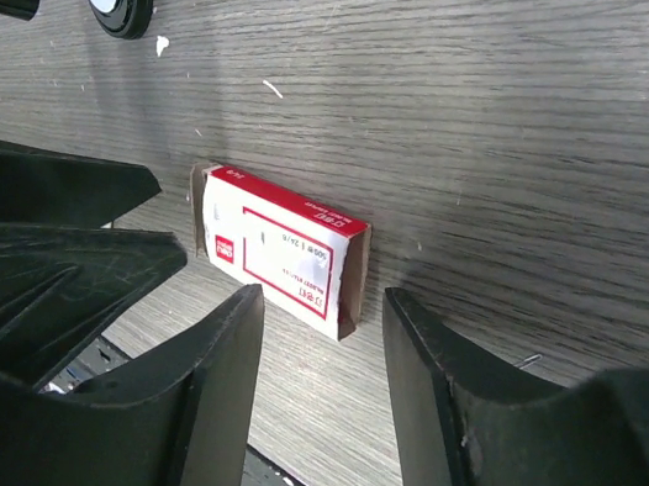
Operator: Which object, the surface at [448, 253] or the surface at [93, 337], has more distance to the camera?
(A) the surface at [93, 337]
(B) the surface at [448, 253]
Robot: (A) the surface at [93, 337]
Operator: is the surface at [265, 63] further away than 0.09 metres from cam
(A) No
(B) Yes
Robot: (B) Yes
Operator: What's the distance from my viewpoint to the surface at [140, 64]?
(A) 0.206 metres
(B) 0.889 metres
(C) 0.428 metres
(D) 0.099 metres
Robot: (A) 0.206 metres
Operator: The surface at [427, 355] or the surface at [284, 273], farther from camera?
(A) the surface at [427, 355]
(B) the surface at [284, 273]
Robot: (B) the surface at [284, 273]
Operator: The surface at [351, 195] is how far from the camera?
(A) 0.150 metres
(B) 0.088 metres
(C) 0.256 metres
(D) 0.051 metres
Robot: (A) 0.150 metres
Operator: Roughly how far is the surface at [351, 195] from the surface at [427, 355] in the actual scene?
(A) 0.070 metres
(B) 0.103 metres
(C) 0.048 metres
Robot: (A) 0.070 metres
Operator: Please compute the straight-line distance between the surface at [448, 253] and the surface at [284, 273].
(A) 0.014 metres
(B) 0.028 metres
(C) 0.058 metres
Robot: (C) 0.058 metres
